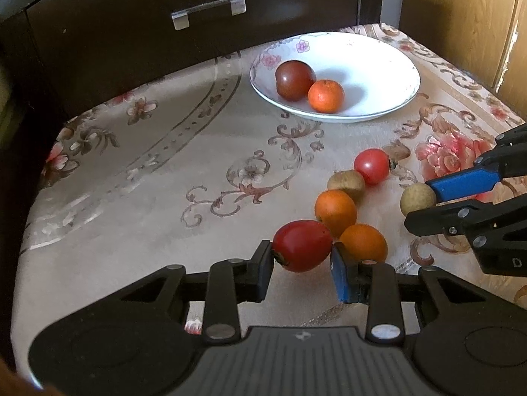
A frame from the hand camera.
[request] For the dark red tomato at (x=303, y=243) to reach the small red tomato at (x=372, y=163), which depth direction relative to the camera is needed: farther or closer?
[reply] Farther
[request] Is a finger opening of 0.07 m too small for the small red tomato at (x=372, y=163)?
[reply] No
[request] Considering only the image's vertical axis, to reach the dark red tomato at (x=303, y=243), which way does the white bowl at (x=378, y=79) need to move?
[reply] Down
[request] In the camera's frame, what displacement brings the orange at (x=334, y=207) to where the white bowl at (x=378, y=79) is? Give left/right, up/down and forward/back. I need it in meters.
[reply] 0.069 m right; 0.137 m up; 0.122 m forward
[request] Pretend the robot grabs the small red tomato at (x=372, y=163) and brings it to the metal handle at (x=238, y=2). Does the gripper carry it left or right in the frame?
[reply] Left
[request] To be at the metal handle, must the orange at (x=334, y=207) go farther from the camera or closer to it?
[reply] Farther
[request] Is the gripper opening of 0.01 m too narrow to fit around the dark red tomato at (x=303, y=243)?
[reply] Yes
